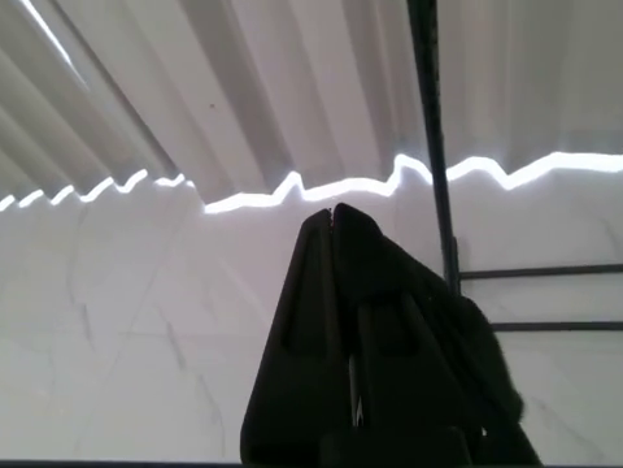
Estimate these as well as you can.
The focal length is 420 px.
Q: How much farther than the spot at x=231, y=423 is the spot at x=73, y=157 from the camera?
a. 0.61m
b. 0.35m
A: a
